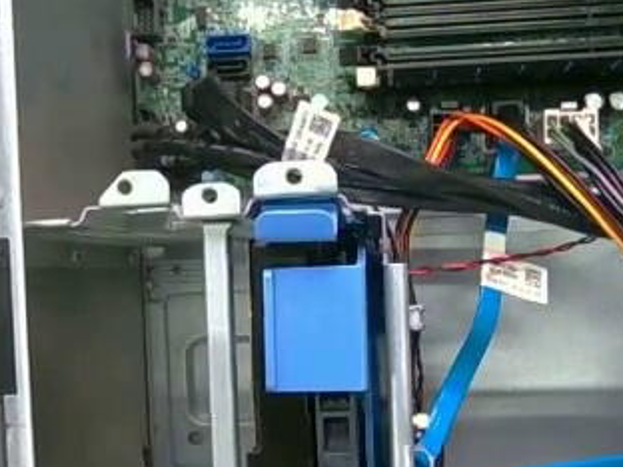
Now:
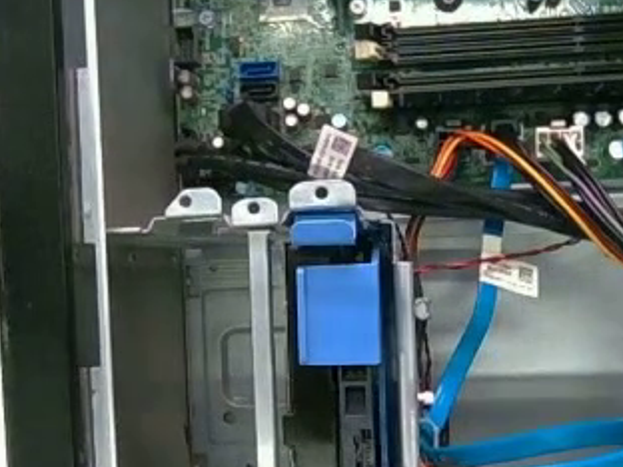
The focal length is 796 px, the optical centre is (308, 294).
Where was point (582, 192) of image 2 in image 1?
[599, 183]
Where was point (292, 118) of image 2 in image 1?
[266, 99]
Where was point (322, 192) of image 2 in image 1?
[295, 176]
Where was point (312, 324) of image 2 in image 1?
[283, 335]
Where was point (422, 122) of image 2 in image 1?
[413, 104]
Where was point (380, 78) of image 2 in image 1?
[366, 53]
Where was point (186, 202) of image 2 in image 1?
[126, 189]
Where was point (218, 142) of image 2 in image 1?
[182, 126]
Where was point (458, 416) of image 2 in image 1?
[454, 437]
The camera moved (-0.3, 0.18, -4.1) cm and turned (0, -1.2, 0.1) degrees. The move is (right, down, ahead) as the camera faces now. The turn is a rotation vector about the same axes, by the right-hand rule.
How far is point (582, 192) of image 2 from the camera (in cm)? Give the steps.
In image 1: (599, 183)
Lens distortion: small
With the camera's turn undone = (599, 183) rotated by (0, 1.2, -0.1) degrees = (618, 182)
Parallax in x = 618 − 582 = 36 px
Pixels from centre = 618 − 308 = 310 px
Depth = (focal length × move right − pixels from centre × move ahead) / parallax = (796 × (-0.3) − 310 × (-4.1)) / 36 = (-238.8 − (-1271)) / 36 = 1032.2 / 36 = 28.7 cm
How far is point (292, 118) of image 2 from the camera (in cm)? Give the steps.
In image 1: (266, 99)
Lens distortion: small
With the camera's turn undone = (266, 99) rotated by (0, 1.2, -0.1) degrees = (282, 99)
Parallax in y = 99 − 118 = -19 px
Pixels from centre = 99 − 294 = -195 px
Depth = (focal length × move down − pixels from centre × move ahead) / parallax = (796 × 0.18 − (-195) × (-4.1)) / (-19) = (143.28 − 799.5) / (-19) = -656.22 / (-19) = 34.5 cm
